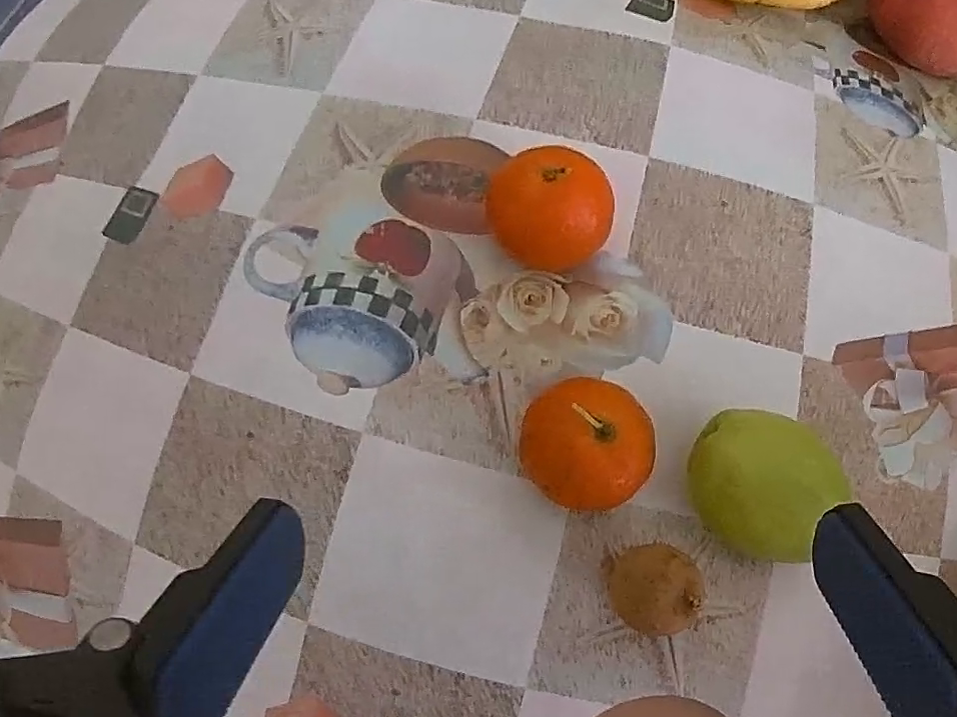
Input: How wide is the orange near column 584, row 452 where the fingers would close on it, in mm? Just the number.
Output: 36
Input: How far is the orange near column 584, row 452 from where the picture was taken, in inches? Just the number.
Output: 6.2
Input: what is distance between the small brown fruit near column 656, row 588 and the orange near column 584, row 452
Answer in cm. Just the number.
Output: 4.1
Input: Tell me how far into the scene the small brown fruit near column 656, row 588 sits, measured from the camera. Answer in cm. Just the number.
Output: 14.8
